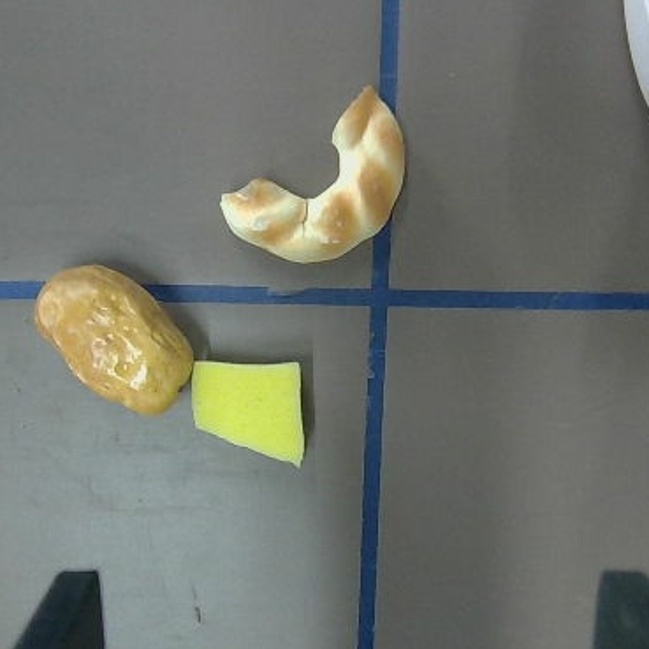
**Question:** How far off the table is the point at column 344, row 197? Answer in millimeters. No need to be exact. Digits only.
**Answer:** 21

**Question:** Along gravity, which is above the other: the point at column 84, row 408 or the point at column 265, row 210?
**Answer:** point at column 265, row 210

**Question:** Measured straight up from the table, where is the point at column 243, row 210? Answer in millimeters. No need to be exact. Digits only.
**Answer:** 22

